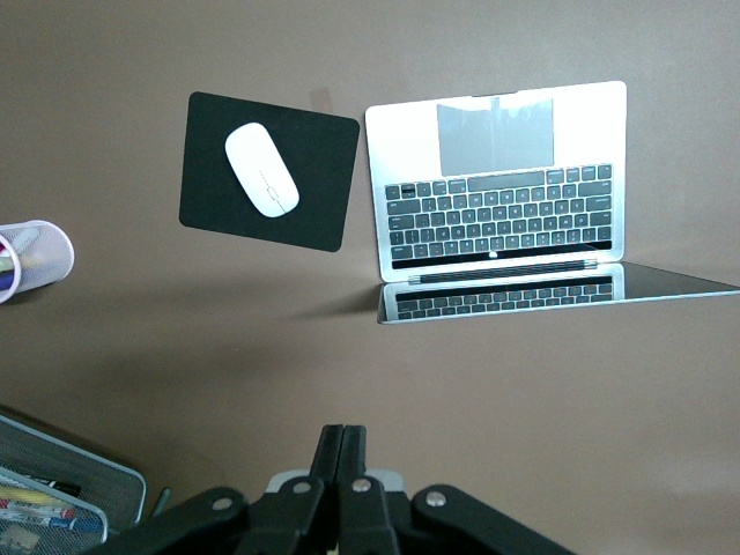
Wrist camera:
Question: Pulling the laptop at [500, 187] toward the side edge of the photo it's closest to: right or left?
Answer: right

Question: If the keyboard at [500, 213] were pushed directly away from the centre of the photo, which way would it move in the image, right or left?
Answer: right

